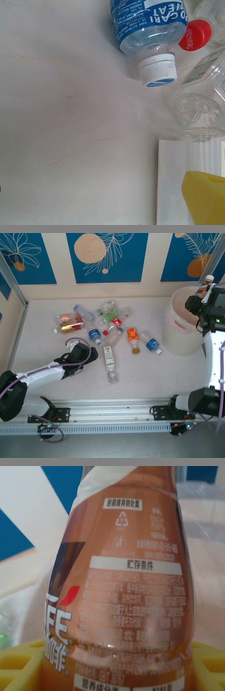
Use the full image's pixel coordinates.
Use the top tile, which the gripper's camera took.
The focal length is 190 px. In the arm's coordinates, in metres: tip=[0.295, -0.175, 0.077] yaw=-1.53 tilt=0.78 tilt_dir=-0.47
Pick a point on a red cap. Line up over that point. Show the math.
Red cap: at (194, 35)
Going straight down, the gripper lands at: (57, 170)
Offset right in the image ≈ 0.129 m
Offset up in the image ≈ 0.131 m
Image right, in the arm's axes = (cos(yaw), sin(yaw)) = (cos(-1.53), sin(-1.53)) = (0.041, -0.999)
Image up, in the arm's axes = (-sin(yaw), cos(yaw)) = (0.999, 0.041)
Move = offset right * image right + offset up * image up = 0.129 * (0.041, -0.999) + 0.131 * (0.999, 0.041) = (0.136, -0.124) m
New position = tip + move = (0.295, -0.175) + (0.136, -0.124) = (0.431, -0.299) m
Length of the move = sqrt(0.136^2 + (-0.124)^2) = 0.184 m
Lined up to begin with (within 0.02 m)? 0.184 >= 0.02, so no
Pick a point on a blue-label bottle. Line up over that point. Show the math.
Blue-label bottle: at (148, 21)
Going straight down, the gripper lands at: (57, 170)
Offset right in the image ≈ 0.060 m
Offset up in the image ≈ 0.120 m
Image right, in the arm's axes = (cos(yaw), sin(yaw)) = (cos(-1.53), sin(-1.53)) = (0.041, -0.999)
Image up, in the arm's axes = (-sin(yaw), cos(yaw)) = (0.999, 0.041)
Move = offset right * image right + offset up * image up = 0.060 * (0.041, -0.999) + 0.120 * (0.999, 0.041) = (0.122, -0.055) m
New position = tip + move = (0.295, -0.175) + (0.122, -0.055) = (0.417, -0.230) m
Length of the move = sqrt(0.122^2 + (-0.055)^2) = 0.134 m
Lined up to begin with (within 0.02 m)? 0.134 >= 0.02, so no
